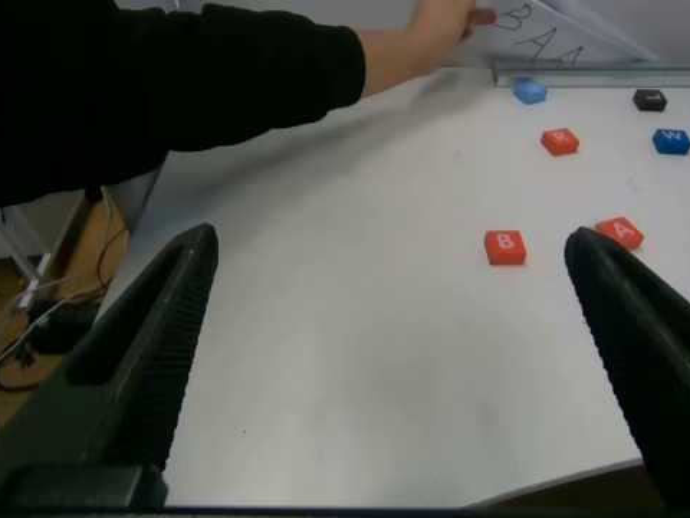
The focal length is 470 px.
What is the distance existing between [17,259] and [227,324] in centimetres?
121.2

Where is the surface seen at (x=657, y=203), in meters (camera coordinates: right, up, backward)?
(0.316, 0.056, -0.460)

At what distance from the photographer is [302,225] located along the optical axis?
0.454 meters

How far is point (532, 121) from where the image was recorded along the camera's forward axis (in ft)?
1.873

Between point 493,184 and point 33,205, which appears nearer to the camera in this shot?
point 493,184

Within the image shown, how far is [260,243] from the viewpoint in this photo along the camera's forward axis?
43.8 cm

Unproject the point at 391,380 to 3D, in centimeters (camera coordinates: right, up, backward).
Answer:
(3.4, -8.7, -33.4)

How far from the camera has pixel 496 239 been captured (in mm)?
411

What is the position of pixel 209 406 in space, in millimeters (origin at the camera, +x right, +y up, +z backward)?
(-95, -103, -325)

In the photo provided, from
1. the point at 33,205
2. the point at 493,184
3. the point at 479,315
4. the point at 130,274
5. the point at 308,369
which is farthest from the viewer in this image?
the point at 33,205

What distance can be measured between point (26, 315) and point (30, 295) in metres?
0.054

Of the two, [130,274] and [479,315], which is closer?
[479,315]

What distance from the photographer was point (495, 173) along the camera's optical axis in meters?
0.503

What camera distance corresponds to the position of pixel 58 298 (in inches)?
50.96

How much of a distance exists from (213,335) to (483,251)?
24.6 centimetres

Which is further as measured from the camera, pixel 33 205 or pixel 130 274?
pixel 33 205

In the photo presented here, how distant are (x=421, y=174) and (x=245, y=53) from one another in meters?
0.217

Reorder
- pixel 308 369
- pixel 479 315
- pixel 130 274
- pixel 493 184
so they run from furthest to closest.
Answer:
pixel 493 184
pixel 130 274
pixel 479 315
pixel 308 369

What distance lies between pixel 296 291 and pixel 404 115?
1.018 ft

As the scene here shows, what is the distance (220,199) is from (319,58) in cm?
17.3

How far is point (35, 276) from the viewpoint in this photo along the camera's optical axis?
1.287 meters

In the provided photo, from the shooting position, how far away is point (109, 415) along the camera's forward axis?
6.8 cm

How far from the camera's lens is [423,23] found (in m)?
0.504
